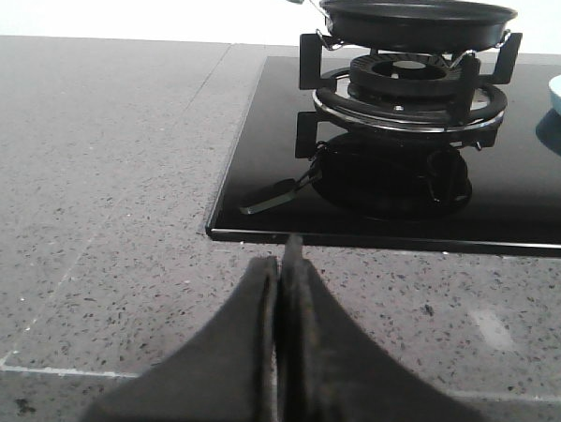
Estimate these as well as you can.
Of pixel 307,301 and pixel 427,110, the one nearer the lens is pixel 307,301.
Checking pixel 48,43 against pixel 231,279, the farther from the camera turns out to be pixel 48,43.
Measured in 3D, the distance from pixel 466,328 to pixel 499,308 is 0.023 metres.
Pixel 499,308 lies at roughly 0.206 metres from the camera.
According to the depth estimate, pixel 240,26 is 0.676 metres from the camera.
